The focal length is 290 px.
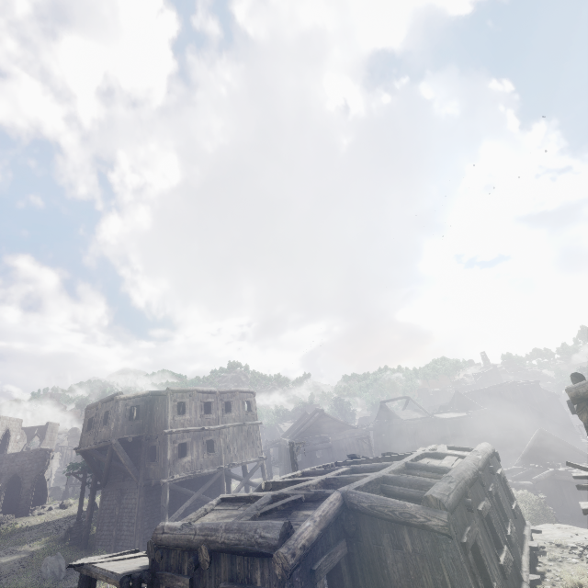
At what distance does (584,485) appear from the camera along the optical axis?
28.9 ft

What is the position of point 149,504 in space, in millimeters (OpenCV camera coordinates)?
(-9459, 13783, 19219)

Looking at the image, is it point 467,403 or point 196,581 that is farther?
point 467,403

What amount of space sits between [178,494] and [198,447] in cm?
338

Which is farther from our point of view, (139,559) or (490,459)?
(490,459)

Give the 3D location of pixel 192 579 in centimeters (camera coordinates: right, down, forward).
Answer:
(-226, 635, 655)

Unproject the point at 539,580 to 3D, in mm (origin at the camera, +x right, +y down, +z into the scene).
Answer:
(6864, 7993, 8211)

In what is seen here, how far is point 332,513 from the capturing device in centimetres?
667

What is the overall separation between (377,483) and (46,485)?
4854 cm

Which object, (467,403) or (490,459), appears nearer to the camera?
(490,459)

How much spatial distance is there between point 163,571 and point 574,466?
12639mm

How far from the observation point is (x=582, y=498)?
2312 cm

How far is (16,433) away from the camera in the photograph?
3966 centimetres

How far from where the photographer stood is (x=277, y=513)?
24.7ft

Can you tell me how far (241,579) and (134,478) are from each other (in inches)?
697

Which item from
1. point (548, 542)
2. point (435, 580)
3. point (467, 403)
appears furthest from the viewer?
point (467, 403)

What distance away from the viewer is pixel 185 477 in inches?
768

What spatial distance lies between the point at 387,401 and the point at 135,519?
3780 cm

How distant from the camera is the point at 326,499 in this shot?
7.00m

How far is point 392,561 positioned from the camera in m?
6.25

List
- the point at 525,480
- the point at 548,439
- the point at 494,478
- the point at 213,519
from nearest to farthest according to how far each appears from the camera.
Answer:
1. the point at 213,519
2. the point at 494,478
3. the point at 525,480
4. the point at 548,439

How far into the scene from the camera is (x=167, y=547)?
7.25 metres

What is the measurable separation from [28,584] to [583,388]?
2595 cm
